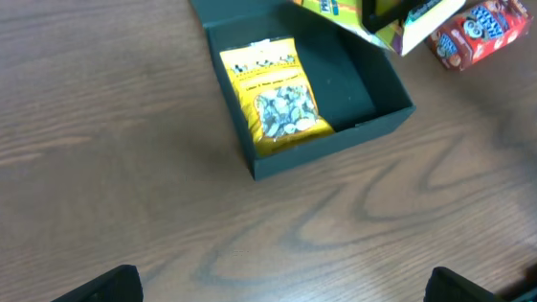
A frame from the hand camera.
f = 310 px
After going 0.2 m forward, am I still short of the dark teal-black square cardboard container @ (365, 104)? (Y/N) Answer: Y
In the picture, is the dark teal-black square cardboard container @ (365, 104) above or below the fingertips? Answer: In the picture, the dark teal-black square cardboard container @ (365, 104) is above the fingertips.
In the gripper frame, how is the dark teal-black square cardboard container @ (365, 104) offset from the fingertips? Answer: You'd move 0.120 m right, 0.035 m down and 0.374 m forward.
